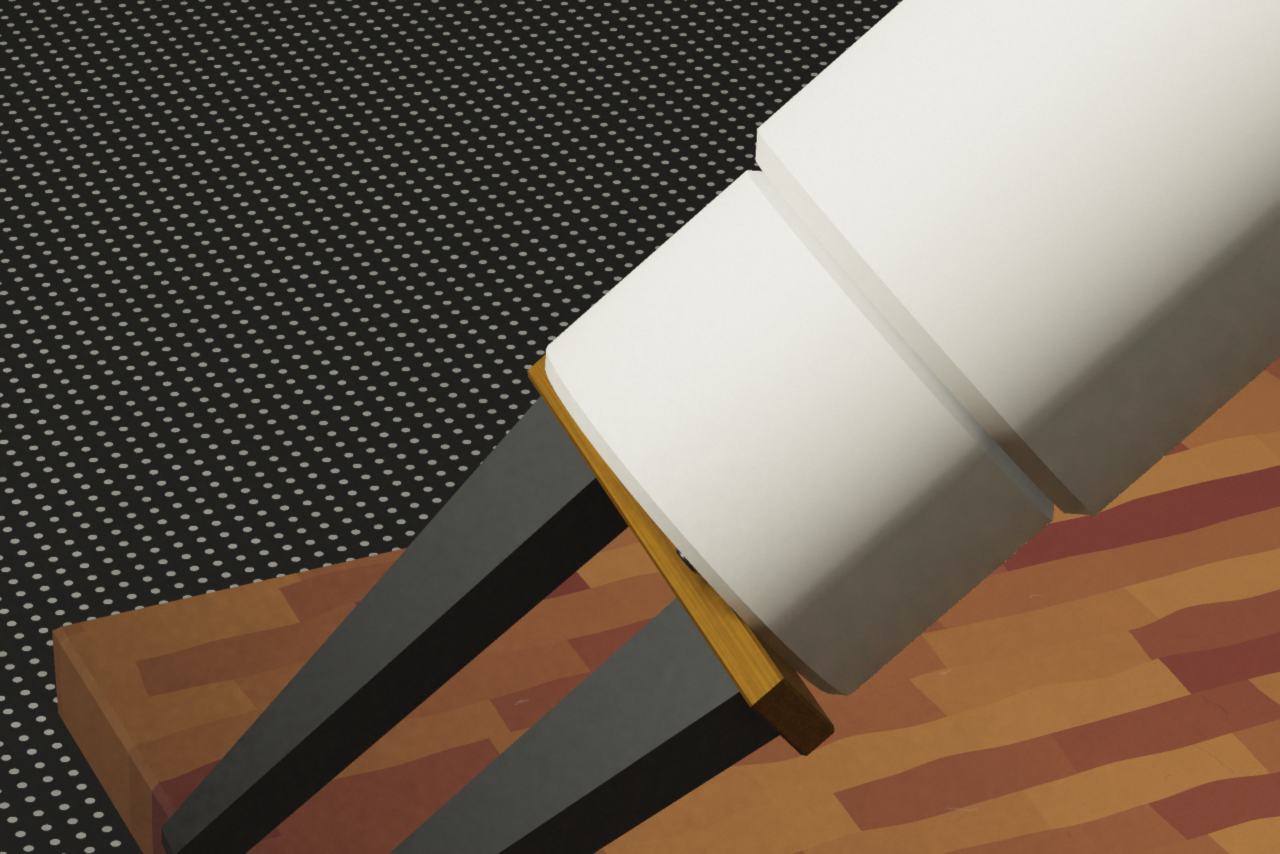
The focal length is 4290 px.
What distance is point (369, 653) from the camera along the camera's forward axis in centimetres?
62.7

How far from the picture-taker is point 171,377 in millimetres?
2499

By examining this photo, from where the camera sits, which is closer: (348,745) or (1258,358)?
(1258,358)

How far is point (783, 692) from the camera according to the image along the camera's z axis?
573mm

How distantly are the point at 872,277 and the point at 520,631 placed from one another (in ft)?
1.85

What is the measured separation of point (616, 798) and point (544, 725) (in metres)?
0.02

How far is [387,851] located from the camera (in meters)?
1.04

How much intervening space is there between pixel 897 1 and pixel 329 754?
7.795 ft

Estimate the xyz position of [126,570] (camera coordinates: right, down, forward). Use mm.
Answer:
(-277, 77, 2313)

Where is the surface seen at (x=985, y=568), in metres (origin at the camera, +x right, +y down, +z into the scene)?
(0.048, 0.020, 0.596)

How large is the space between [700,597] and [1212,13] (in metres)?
0.11

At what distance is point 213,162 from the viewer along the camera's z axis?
9.005 ft

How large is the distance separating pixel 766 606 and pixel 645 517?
0.107ft

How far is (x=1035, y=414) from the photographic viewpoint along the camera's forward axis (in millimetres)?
574

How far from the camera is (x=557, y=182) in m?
2.72

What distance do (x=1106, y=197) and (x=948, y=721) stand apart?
535mm

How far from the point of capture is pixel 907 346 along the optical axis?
57.5cm

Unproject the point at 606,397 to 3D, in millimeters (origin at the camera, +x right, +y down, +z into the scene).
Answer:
(-5, -4, 584)

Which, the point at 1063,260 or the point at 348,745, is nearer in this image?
the point at 1063,260

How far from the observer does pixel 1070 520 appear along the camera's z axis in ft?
3.87
